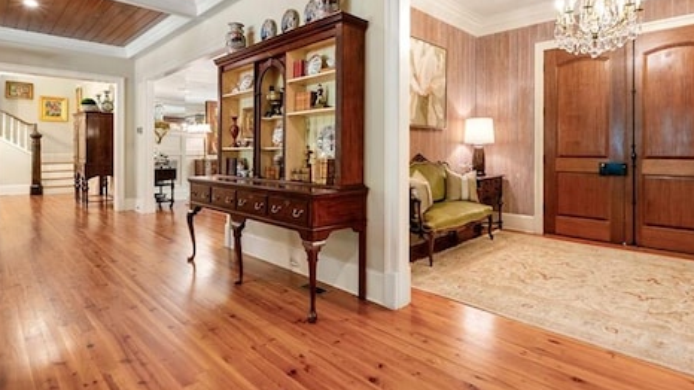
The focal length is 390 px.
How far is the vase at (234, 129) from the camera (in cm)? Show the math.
Endpoints: (234, 115), (234, 146)
Real span ≈ 32.5 cm
Span in the image = 146 - 115 = 31 px
Distance from the camera = focal length * real span / span in the image = 390 * 32.5 / 31 = 408.9 cm
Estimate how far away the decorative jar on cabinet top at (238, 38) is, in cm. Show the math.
Endpoints: (236, 22), (236, 50)
Real span ≈ 28.7 cm
Span in the image = 50 - 22 = 28 px
Distance from the camera = focal length * real span / span in the image = 390 * 28.7 / 28 = 399.8 cm
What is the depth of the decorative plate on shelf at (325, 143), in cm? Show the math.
Endpoints: (327, 125), (327, 158)
Real span ≈ 28.3 cm
Span in the image = 158 - 125 = 33 px
Distance from the camera = focal length * real span / span in the image = 390 * 28.3 / 33 = 334.5 cm
